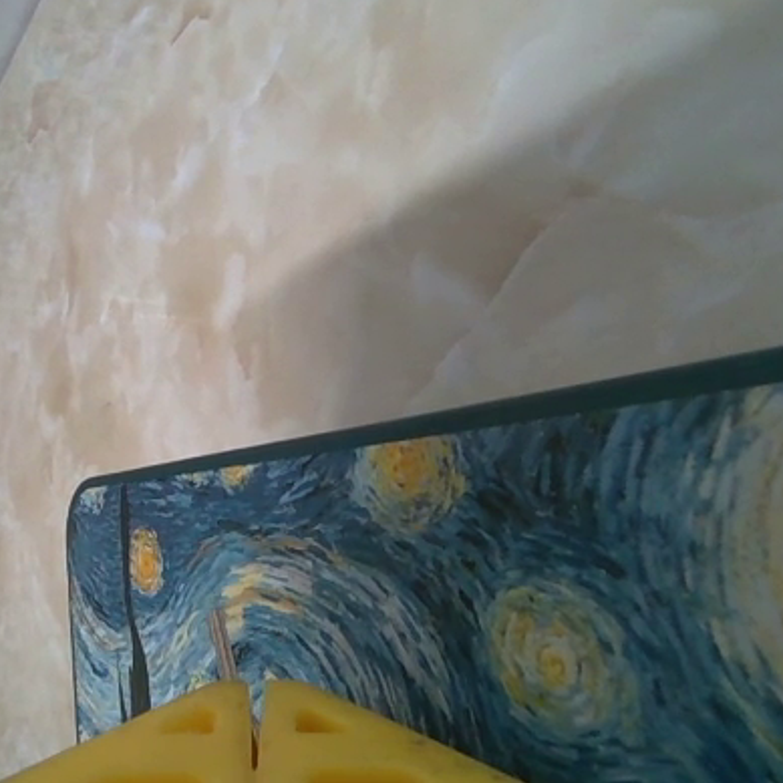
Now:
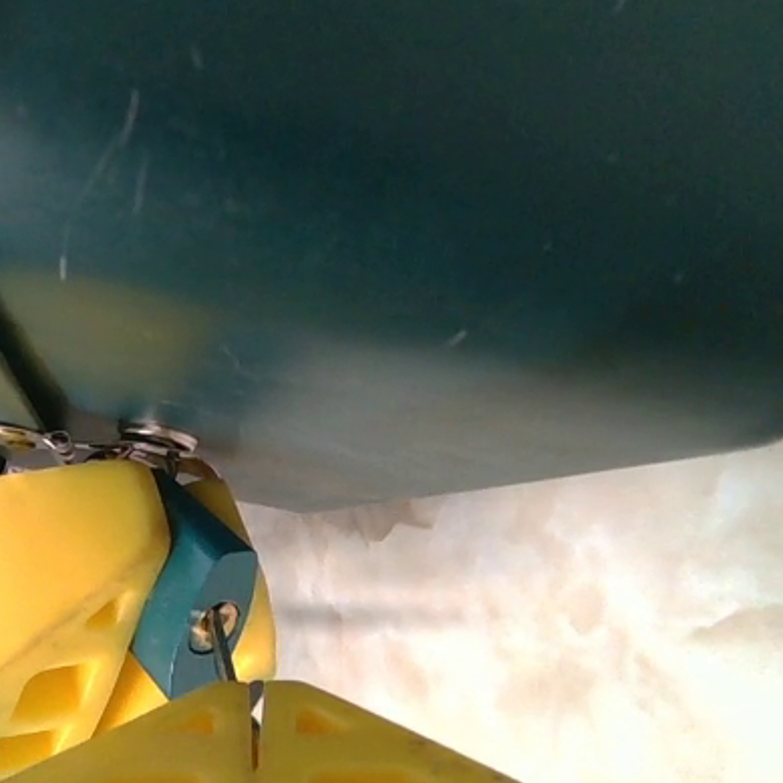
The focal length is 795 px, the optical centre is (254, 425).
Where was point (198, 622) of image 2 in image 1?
moved
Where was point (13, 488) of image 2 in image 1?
out of view
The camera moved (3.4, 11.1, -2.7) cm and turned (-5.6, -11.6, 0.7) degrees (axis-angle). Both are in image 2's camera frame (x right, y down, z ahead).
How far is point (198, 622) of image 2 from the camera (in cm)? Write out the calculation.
In image 1: it moved, so can't triangulate
Estimated depth ≈ 10.7 cm
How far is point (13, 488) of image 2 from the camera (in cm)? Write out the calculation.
In image 1: out of view, so can't triangulate
Estimated depth ≈ 11.2 cm
